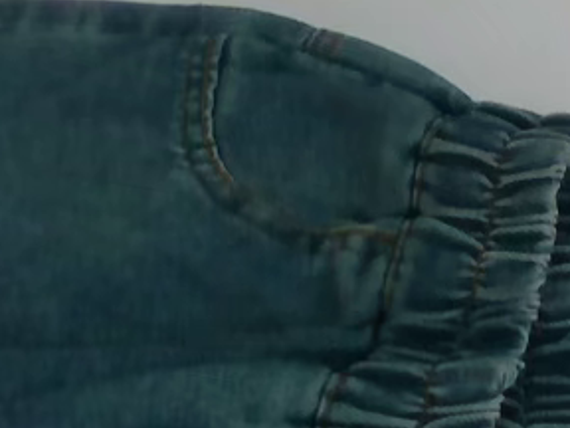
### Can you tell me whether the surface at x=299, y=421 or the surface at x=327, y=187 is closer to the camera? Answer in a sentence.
Checking the surface at x=299, y=421 against the surface at x=327, y=187, the one with less depth is the surface at x=299, y=421.

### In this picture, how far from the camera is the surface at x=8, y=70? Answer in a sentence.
From the lens, the surface at x=8, y=70 is about 0.417 m away.

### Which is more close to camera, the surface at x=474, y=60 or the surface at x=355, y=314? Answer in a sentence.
Depth-wise, of the surface at x=474, y=60 and the surface at x=355, y=314, the nearer is the surface at x=355, y=314.

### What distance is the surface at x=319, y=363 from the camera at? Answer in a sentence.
From the look of it, the surface at x=319, y=363 is 0.311 m from the camera.

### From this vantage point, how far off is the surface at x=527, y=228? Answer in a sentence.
The surface at x=527, y=228 appears at a camera distance of 0.325 m.

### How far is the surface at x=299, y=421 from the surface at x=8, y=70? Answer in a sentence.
The distance from the surface at x=299, y=421 to the surface at x=8, y=70 is 0.185 m.

